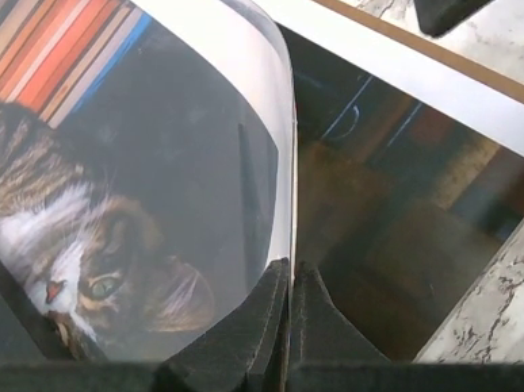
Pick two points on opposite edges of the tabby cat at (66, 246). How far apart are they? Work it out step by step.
Physical size ≈ 6.6 cm
Edges: (23, 285), (125, 196)
Apparent size = sqrt((125 - 23)^2 + (285 - 196)^2) = 135 px
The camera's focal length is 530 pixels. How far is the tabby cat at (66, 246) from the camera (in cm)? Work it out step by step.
Depth = focal length * physical size / apparent size = 530 * 6.6 / 135 = 25.9 cm
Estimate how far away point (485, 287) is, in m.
0.177
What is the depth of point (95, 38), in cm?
29.3
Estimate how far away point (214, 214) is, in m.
0.224
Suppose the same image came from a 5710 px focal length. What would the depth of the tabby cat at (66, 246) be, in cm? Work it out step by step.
Depth = focal length * physical size / apparent size = 5710 * 6.6 / 135 = 279.2 cm
